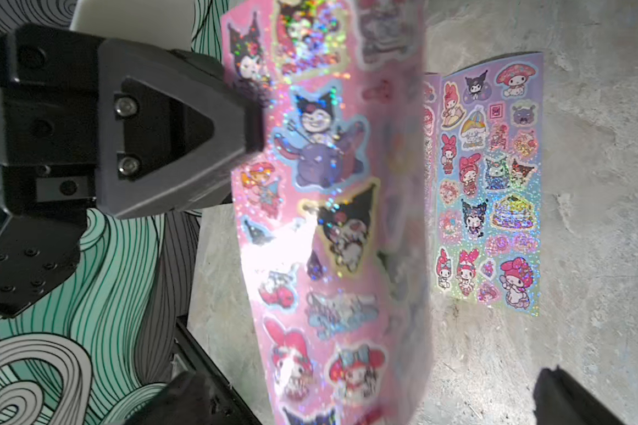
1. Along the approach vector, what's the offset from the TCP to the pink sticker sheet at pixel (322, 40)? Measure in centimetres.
Around 4.4 cm forward.
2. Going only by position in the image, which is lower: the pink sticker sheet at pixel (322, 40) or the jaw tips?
The jaw tips are lower in the image.
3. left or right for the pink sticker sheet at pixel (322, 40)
Left!
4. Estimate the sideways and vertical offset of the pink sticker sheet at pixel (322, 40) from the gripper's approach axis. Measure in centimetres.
Move the gripper 1.2 cm left and 7.4 cm up.
